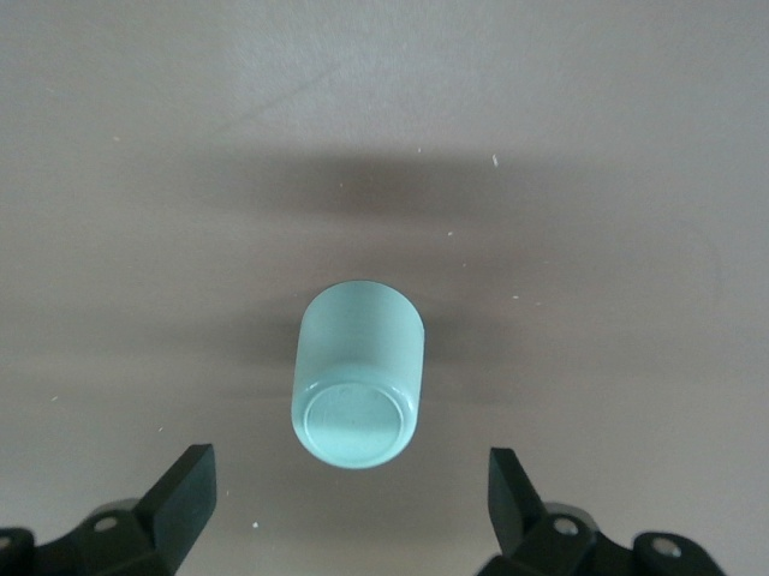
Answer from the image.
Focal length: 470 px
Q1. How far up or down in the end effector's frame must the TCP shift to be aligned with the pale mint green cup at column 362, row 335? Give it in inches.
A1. Up 1.2 inches.

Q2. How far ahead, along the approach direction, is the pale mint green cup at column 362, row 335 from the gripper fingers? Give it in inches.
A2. About 2.4 inches.

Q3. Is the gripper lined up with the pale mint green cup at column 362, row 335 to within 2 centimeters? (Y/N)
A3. N.

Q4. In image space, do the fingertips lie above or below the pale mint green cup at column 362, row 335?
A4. Below.

